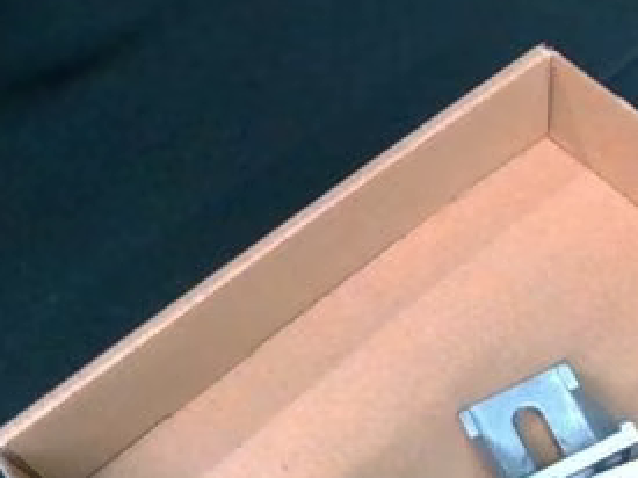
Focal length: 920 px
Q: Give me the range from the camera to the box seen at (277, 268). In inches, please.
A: Around 10.6 in.
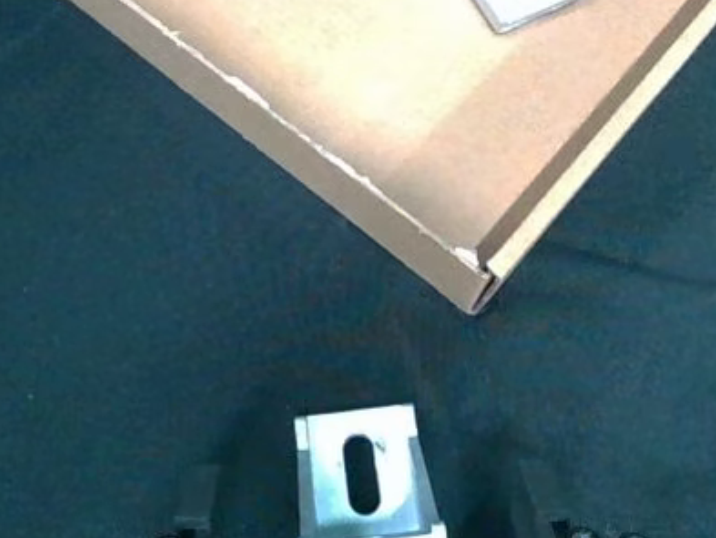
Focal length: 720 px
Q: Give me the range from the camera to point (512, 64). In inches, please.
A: Around 10.0 in.
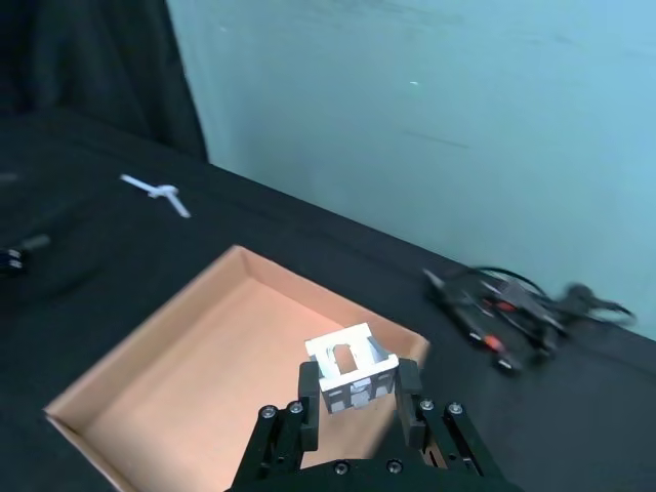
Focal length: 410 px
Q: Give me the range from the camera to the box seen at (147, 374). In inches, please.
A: Around 13.5 in.
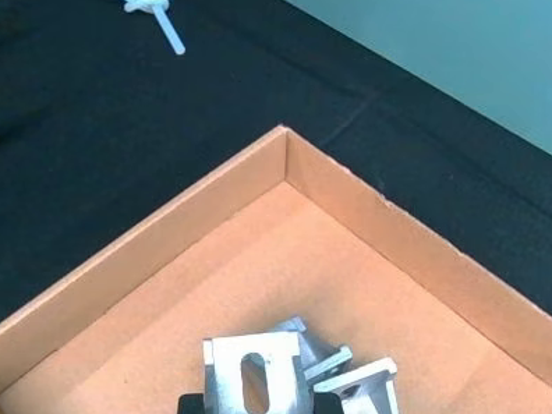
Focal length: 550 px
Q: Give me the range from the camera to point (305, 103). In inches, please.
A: Around 14.6 in.
